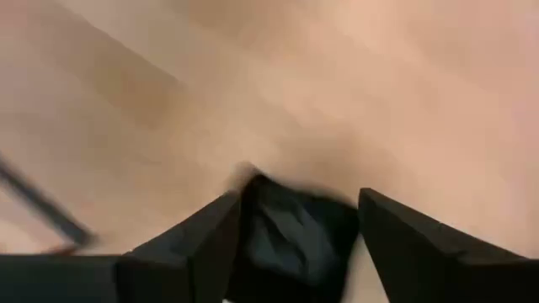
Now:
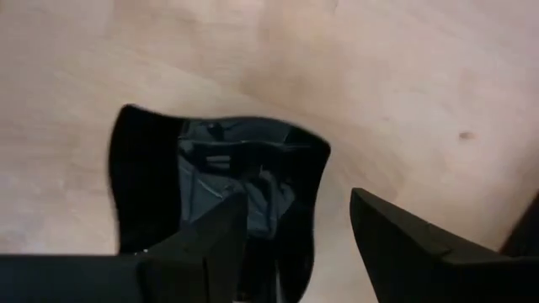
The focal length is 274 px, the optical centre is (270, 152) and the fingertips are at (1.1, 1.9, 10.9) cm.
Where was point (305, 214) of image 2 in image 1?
[340, 266]
